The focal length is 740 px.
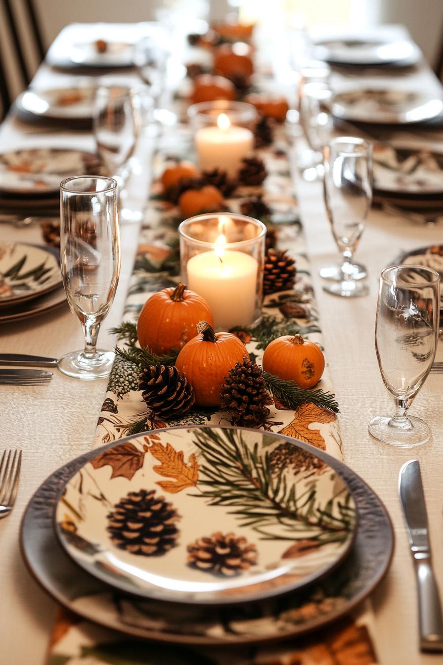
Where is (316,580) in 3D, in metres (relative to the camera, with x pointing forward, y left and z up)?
(0.53, -0.07, -0.18)

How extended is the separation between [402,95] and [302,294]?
48.3 inches

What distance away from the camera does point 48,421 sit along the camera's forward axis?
2.71ft

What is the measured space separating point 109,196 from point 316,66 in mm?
1165

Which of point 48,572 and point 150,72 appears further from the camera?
point 150,72

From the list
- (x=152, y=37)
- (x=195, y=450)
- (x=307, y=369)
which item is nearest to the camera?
(x=195, y=450)

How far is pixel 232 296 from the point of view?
38.1 inches

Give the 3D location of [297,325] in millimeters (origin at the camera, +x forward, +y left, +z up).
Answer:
(1019, -105, 10)

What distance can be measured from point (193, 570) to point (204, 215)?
59cm

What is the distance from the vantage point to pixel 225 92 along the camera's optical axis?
205 centimetres

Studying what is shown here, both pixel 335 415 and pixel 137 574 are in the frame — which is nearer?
pixel 137 574

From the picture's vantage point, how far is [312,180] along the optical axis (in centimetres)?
161

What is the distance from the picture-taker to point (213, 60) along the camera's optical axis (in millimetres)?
2477

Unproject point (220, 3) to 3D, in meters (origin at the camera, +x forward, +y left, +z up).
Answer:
(4.82, 0.00, 2.15)

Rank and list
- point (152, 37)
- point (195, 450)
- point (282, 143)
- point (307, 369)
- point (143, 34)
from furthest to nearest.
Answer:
point (143, 34)
point (152, 37)
point (282, 143)
point (307, 369)
point (195, 450)

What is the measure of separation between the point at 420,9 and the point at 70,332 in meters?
4.49

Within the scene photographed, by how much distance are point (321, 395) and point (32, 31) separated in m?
3.07

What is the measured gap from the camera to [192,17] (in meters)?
3.02

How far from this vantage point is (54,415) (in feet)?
2.74

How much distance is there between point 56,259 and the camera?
3.67 ft

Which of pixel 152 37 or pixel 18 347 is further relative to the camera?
pixel 152 37

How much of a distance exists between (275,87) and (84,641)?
6.62ft

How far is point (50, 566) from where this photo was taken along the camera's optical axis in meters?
0.56
